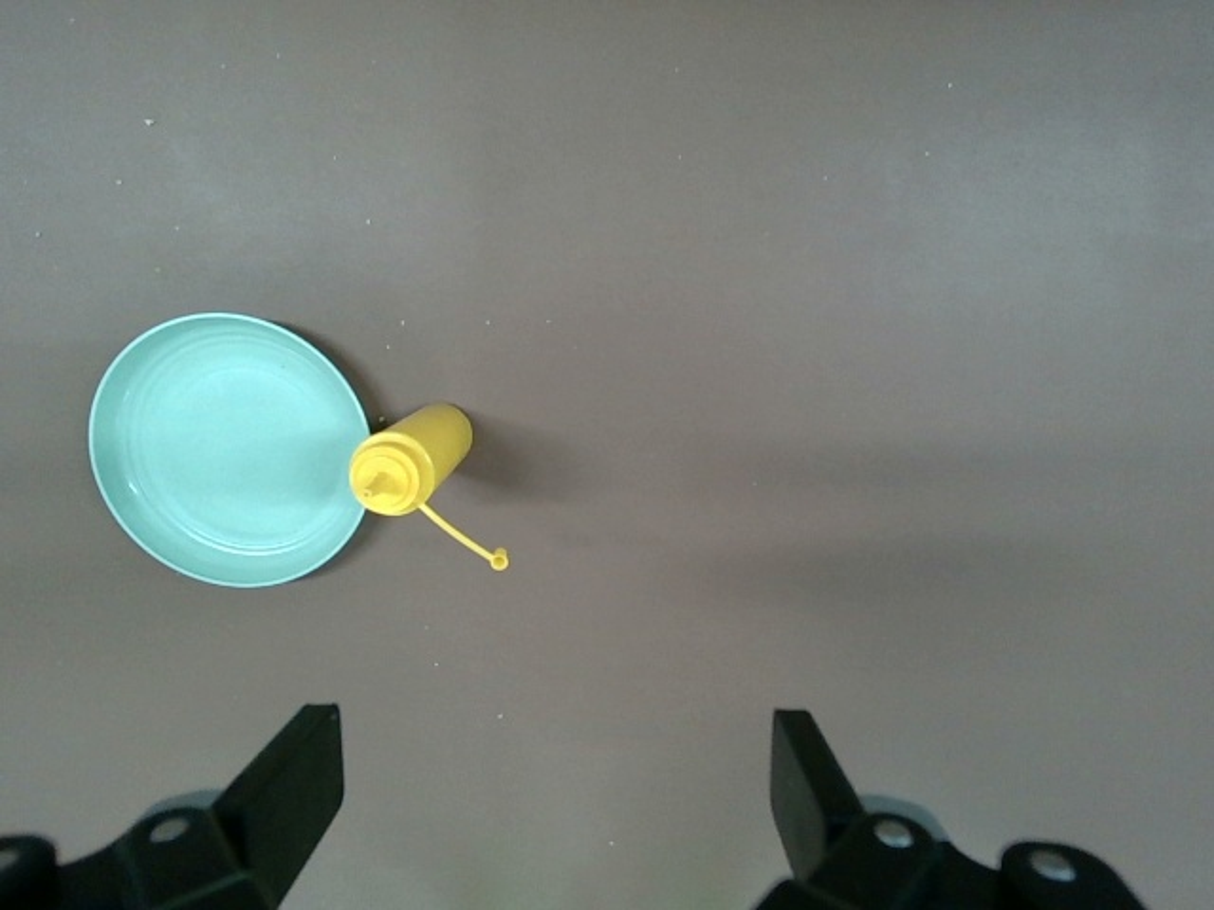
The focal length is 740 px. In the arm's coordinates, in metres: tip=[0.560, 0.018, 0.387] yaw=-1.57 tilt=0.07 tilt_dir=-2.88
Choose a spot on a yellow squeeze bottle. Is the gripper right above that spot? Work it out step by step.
Yellow squeeze bottle: pixel (399, 465)
Where the gripper would land: (582, 443)
Offset right in the image ~ -0.096 m
Offset up in the image ~ 0.015 m (measured in the arm's xy plane; from this camera angle, the point appears below the landing spot)
Image right, in the arm's axes = (cos(yaw), sin(yaw)) = (cos(-1.57), sin(-1.57)) = (0.001, -1.000)
Image up, in the arm's axes = (-sin(yaw), cos(yaw)) = (1.000, 0.001)
Move = offset right * image right + offset up * image up = -0.096 * (0.001, -1.000) + 0.015 * (1.000, 0.001) = (0.015, 0.096) m
Target = tip + move = (0.560, 0.018) + (0.015, 0.096) = (0.575, 0.114) m
Length of the move = sqrt(0.015**2 + 0.096**2) = 0.097 m
Lined up (within 0.02 m)? 0.097 >= 0.02, so no
